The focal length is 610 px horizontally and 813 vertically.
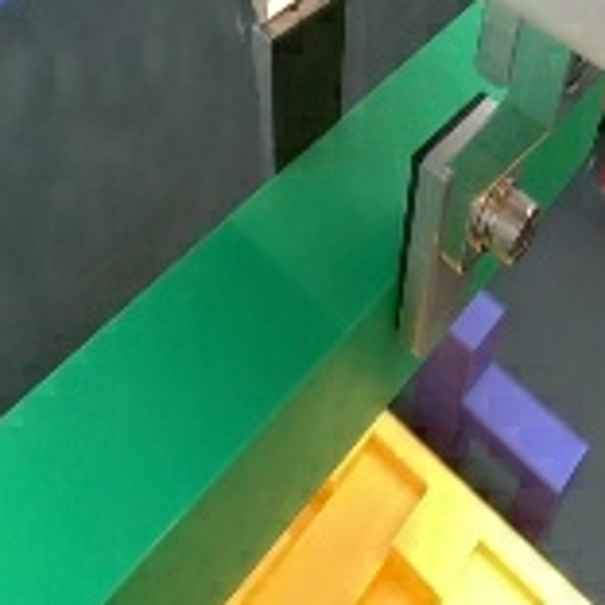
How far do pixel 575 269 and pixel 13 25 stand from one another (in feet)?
1.350

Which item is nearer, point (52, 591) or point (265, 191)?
point (52, 591)

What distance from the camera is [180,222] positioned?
426 mm

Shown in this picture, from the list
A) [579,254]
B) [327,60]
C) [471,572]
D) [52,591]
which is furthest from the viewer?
[579,254]

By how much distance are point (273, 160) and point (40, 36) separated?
295 mm

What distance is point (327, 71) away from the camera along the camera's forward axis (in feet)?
0.471

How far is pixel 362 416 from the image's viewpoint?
0.471ft

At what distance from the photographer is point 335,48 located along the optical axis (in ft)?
0.465

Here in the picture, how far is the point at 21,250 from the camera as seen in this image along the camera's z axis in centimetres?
37.1

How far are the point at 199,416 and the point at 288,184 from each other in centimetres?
5.1

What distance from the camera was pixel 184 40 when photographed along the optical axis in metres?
0.433

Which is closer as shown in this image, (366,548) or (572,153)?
(572,153)

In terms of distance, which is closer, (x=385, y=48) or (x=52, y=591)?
(x=52, y=591)

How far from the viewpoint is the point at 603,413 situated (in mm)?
403

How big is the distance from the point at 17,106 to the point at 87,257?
0.076 metres

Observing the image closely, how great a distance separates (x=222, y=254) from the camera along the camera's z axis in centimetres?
13.2

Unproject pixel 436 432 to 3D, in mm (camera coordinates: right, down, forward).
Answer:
(80, 59, 359)

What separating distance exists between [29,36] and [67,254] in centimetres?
9.8

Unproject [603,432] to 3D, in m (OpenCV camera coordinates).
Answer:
(0.201, 0.065, 0.395)

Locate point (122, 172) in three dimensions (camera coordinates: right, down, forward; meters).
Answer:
(-0.117, -0.063, 0.406)

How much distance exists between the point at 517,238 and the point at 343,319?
0.036 meters

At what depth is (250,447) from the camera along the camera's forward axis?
0.358 feet

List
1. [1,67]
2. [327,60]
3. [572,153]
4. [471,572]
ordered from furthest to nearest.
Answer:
[1,67] > [471,572] > [572,153] > [327,60]
